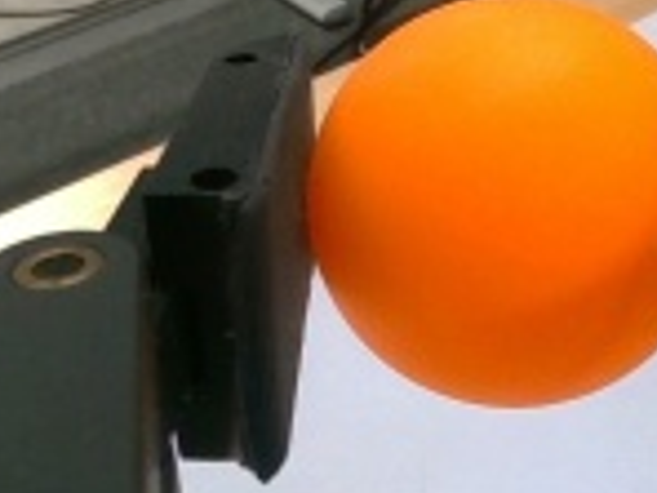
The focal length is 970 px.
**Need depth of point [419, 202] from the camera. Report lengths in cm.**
The camera is 9.4 cm from point [419, 202].

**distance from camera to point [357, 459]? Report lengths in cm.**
Maybe 35.9 cm.

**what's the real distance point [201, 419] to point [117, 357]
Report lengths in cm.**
I'd say 2.3 cm.

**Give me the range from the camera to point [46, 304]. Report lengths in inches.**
The camera is 2.9 in from point [46, 304].

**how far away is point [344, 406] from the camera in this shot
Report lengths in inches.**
The depth is 14.8 in.

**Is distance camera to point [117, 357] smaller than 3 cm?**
No

